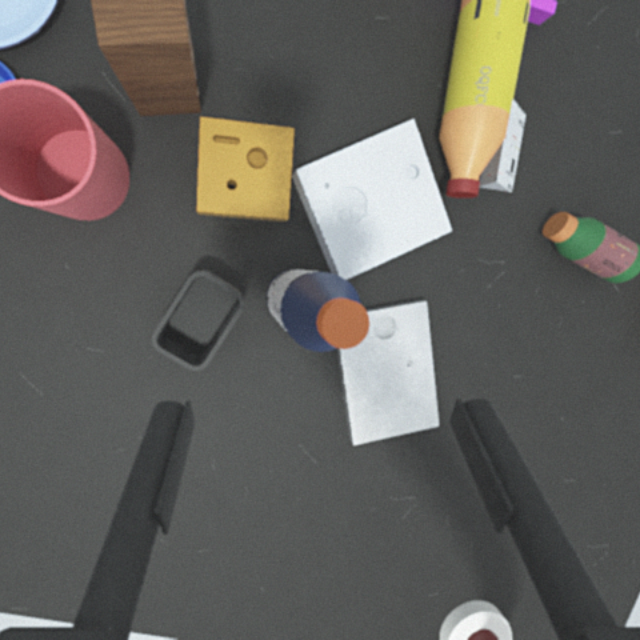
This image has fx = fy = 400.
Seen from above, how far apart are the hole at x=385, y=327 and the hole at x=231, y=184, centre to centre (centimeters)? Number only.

22

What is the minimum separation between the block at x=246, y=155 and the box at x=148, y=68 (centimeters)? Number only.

1

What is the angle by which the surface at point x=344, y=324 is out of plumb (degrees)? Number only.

90

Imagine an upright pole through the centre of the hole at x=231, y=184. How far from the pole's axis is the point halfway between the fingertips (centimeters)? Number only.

12

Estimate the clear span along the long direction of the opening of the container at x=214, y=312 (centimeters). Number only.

8

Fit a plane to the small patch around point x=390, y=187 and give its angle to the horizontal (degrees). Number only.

0

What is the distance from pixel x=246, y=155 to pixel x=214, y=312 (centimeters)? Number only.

16

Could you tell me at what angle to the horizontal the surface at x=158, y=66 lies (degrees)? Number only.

90

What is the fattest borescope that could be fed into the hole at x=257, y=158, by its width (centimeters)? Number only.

2

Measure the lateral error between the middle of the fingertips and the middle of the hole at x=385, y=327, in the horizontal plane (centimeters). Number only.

14

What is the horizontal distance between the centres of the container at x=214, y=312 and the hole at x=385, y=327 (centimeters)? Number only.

20

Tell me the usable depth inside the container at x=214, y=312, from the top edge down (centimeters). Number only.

5

